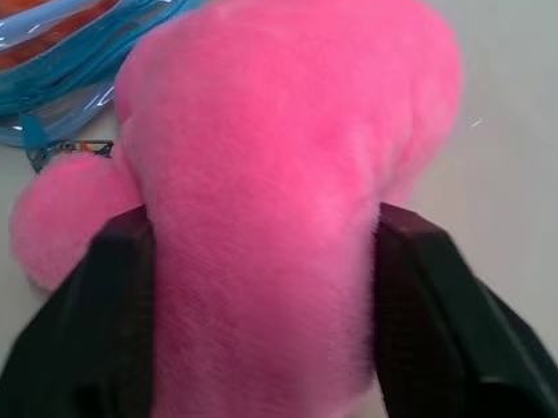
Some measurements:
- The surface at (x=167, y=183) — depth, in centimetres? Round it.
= 8
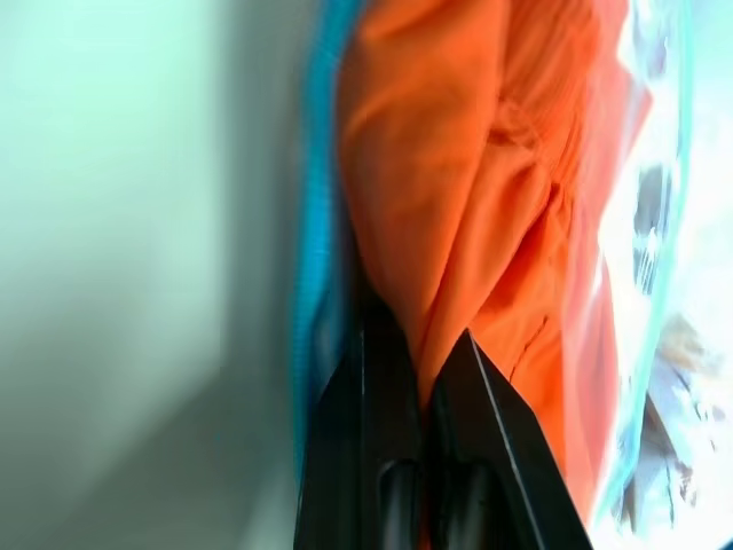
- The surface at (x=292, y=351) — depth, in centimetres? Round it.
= 8
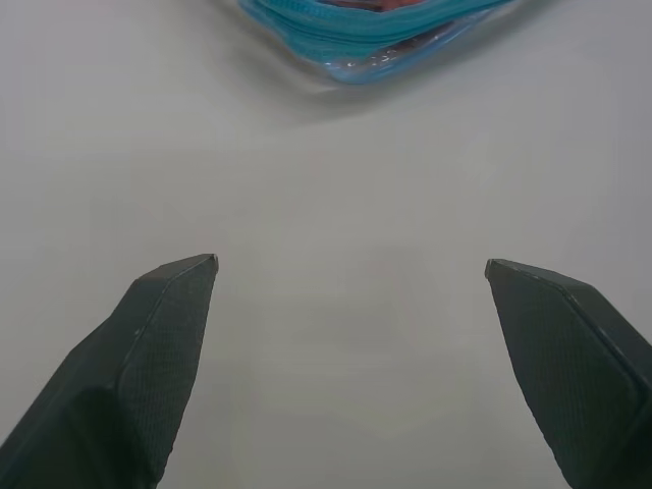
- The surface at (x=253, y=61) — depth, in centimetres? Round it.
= 19
